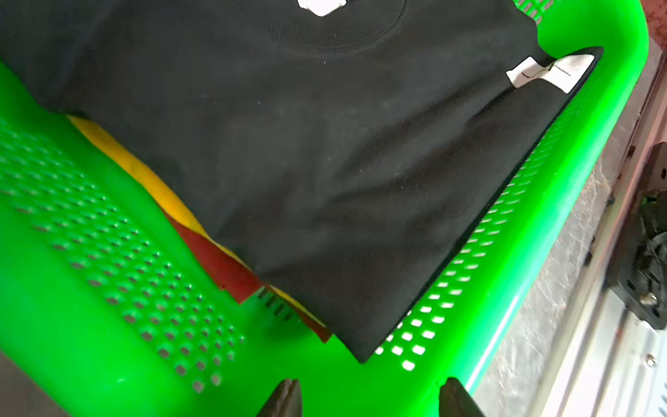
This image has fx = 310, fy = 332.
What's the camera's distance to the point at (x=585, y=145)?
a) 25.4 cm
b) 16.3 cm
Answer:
b
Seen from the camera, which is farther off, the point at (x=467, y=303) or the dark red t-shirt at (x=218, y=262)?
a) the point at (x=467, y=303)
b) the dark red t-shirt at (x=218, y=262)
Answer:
b
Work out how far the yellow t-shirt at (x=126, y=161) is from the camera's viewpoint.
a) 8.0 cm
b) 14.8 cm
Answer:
b
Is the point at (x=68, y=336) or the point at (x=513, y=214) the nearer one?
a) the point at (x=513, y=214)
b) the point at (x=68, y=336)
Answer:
b
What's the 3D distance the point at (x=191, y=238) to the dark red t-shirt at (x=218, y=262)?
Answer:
1.6 cm
